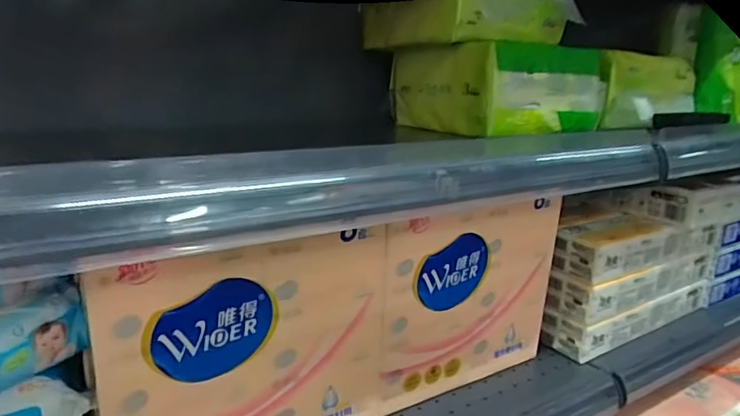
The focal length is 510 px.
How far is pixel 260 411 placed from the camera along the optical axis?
17.76 inches

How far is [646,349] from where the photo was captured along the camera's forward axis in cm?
71.5

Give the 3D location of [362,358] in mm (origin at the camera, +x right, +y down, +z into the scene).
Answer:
(-8, 148, 504)

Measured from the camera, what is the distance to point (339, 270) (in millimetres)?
466

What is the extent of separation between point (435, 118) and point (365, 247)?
237mm

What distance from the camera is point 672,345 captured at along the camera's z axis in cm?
75.5

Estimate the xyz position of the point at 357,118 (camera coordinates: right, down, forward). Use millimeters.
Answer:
(-18, -132, 753)

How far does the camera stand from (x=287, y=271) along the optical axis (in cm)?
43.4

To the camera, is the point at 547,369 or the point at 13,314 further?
the point at 547,369

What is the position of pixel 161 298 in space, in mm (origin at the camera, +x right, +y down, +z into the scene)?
(-155, 68, 382)

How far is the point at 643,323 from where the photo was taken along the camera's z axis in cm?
72.4

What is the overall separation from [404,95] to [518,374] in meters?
0.39

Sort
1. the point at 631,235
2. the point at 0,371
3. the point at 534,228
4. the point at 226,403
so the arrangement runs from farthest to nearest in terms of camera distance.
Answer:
the point at 631,235 → the point at 534,228 → the point at 226,403 → the point at 0,371

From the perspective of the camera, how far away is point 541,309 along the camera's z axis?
650mm

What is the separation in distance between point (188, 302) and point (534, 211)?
390mm

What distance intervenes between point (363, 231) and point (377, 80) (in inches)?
13.96

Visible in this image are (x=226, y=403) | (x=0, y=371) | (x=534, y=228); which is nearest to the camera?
(x=0, y=371)

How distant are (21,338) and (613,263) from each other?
621mm

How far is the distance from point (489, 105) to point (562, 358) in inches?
13.99

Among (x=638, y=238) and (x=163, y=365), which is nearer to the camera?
(x=163, y=365)

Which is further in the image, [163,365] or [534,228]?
[534,228]

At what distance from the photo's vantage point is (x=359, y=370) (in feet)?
1.66

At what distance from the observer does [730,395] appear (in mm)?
779
